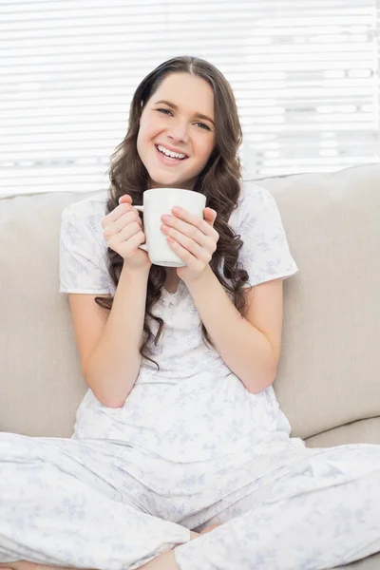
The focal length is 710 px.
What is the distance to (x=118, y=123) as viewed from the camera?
2176mm

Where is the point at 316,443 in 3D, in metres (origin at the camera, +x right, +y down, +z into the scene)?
(0.26, 0.32, 1.44)

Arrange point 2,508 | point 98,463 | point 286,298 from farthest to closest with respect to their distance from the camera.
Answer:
point 286,298 → point 98,463 → point 2,508

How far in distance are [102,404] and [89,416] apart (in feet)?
0.11

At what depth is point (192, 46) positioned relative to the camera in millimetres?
2143

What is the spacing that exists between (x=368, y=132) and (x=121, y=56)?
2.57 feet

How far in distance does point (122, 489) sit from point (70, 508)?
20 centimetres

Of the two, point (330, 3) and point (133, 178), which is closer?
point (133, 178)

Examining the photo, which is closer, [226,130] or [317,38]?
[226,130]

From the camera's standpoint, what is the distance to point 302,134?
7.05ft

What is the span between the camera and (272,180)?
1558 mm

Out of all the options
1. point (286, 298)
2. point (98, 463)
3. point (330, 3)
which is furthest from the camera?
point (330, 3)

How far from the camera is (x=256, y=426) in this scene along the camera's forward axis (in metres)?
1.33

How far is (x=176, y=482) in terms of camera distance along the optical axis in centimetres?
124

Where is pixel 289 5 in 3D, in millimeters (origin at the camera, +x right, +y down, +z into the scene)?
(294, -829, 2111)

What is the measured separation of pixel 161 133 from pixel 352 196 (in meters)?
0.42

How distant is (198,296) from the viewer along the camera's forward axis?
130 cm

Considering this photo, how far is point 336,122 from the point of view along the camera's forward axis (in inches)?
84.4

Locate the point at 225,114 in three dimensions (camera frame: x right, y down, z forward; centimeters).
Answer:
(7, -34, 142)

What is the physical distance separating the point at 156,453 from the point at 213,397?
0.49 feet

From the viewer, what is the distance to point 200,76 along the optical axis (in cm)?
143

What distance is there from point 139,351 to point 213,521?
33cm
